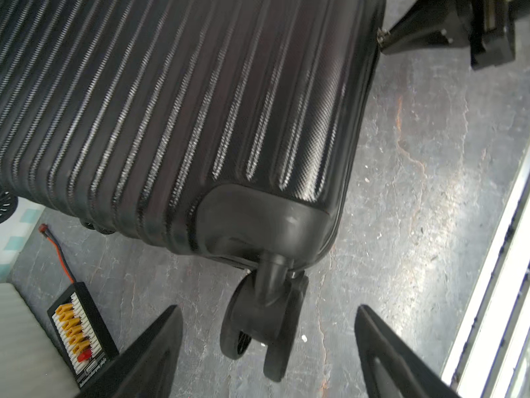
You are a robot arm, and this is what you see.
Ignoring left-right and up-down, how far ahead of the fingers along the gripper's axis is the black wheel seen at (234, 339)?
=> Approximately 22 mm
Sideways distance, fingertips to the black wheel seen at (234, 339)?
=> 19 mm to the left
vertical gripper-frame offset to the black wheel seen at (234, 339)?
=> 48 mm down
